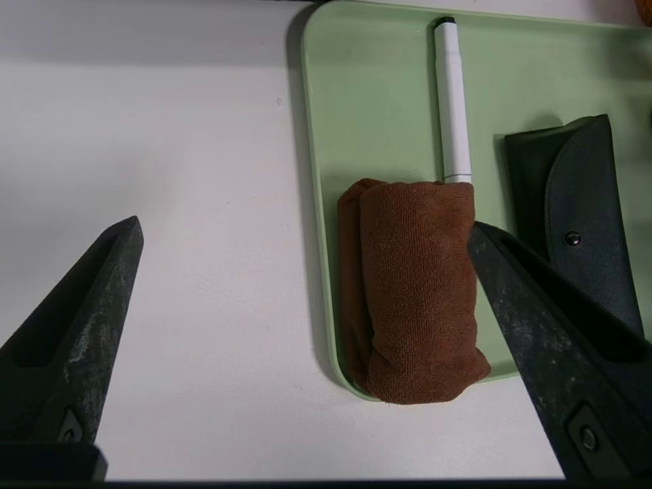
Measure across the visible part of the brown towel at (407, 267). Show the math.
Physical size ~ 12.4 cm
Edges: (399, 183), (420, 402)
Size in the image = sqrt((420 - 399)**2 + (402 - 183)**2) = 220 px
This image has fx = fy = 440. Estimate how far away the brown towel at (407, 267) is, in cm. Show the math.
Distance = focal length * physical size / size in the image = 440 * 12.4 / 220 = 24.8 cm
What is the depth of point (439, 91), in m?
0.31
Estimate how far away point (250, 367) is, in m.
0.27
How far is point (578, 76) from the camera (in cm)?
36.0
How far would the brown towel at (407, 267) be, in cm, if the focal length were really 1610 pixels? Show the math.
Distance = focal length * physical size / size in the image = 1610 * 12.4 / 220 = 90.7 cm
